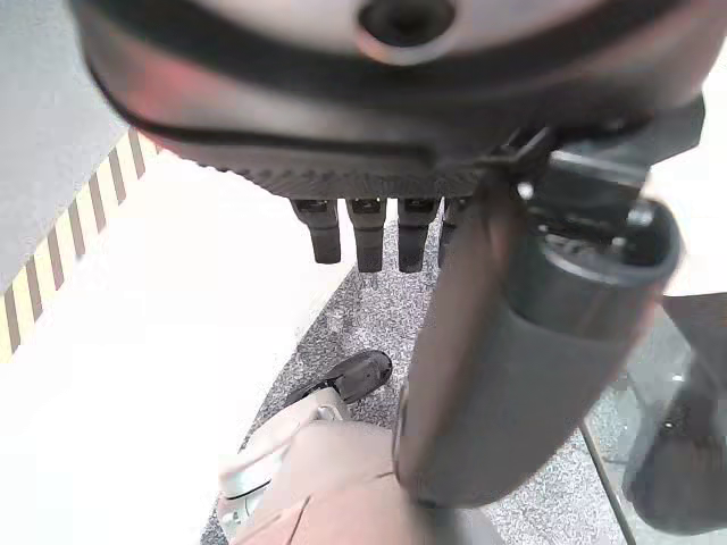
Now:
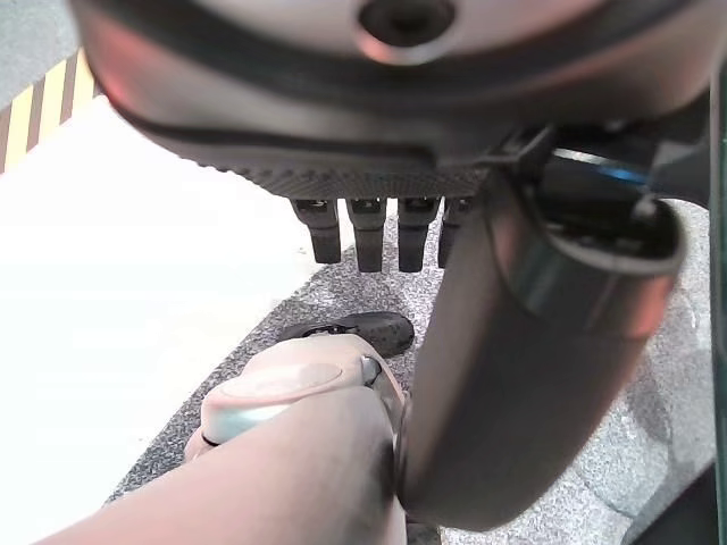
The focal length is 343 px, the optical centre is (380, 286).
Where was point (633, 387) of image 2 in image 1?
hidden
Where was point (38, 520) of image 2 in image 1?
out of view
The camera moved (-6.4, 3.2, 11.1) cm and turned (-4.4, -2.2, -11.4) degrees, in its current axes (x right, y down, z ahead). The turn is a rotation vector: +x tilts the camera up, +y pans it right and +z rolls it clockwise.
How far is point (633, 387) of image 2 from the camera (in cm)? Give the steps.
Match in image 1: hidden, so can't triangulate
Depth by eye ≈ 54.5 cm
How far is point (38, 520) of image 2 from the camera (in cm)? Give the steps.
Match in image 1: out of view, so can't triangulate
Depth by eye ≈ 43.2 cm
